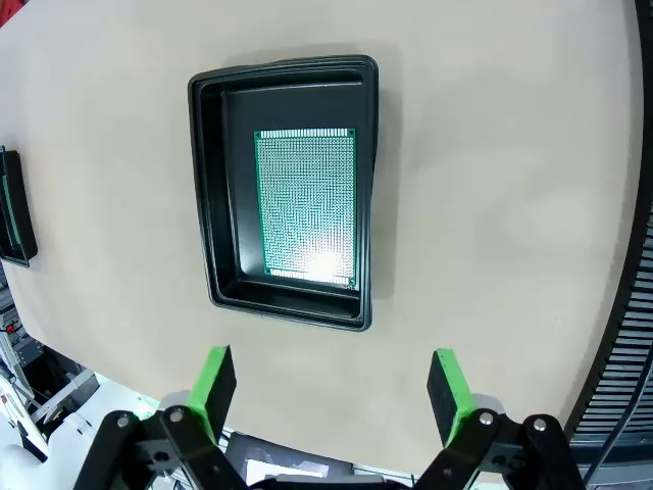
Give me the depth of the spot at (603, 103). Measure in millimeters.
179
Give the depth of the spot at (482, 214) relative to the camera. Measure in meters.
0.237
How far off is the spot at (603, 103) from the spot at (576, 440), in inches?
11.1
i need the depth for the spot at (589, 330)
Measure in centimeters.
23.5
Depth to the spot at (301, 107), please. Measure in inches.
9.8
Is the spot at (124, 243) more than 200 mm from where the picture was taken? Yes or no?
yes
